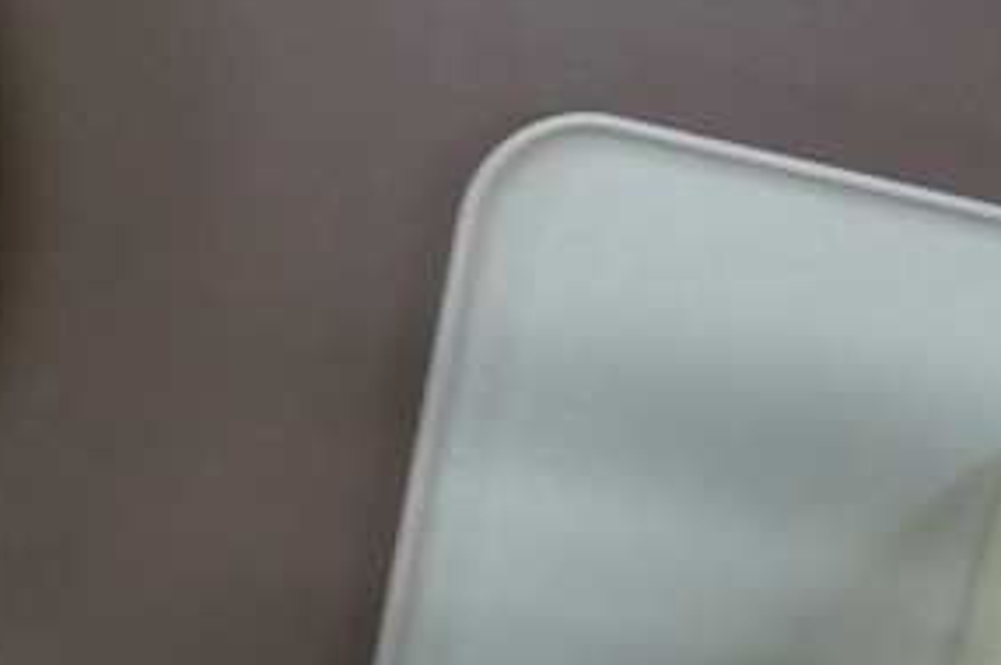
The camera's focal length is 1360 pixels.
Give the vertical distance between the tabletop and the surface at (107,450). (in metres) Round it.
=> 0.00 meters.
